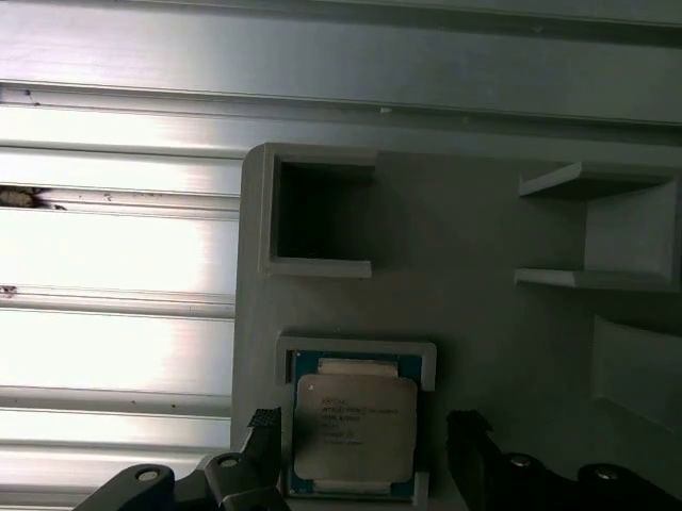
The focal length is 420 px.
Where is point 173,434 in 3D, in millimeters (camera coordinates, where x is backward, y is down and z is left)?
(-169, 71, 68)

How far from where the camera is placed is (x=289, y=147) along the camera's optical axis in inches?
4.92

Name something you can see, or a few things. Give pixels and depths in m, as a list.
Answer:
- cpu (352, 431): 0.149 m

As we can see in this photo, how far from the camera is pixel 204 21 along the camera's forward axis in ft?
0.537

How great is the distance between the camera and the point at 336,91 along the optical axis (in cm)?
16.6

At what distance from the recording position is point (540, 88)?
0.550 ft

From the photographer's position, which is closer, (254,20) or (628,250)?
(628,250)

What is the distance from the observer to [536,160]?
16.9 cm

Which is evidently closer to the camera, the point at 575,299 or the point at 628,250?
the point at 628,250

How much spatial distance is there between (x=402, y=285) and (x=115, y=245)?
0.375 feet

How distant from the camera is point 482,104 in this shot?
16.7 centimetres

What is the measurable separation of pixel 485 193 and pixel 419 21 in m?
0.073

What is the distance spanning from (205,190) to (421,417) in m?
0.124

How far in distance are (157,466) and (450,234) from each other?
0.400 ft

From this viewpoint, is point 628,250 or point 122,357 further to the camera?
point 122,357

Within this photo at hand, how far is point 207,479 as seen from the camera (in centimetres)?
9.6

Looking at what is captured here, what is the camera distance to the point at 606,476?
0.096 m

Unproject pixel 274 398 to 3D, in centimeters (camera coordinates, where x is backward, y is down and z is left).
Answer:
(-16.0, 5.3, 2.5)
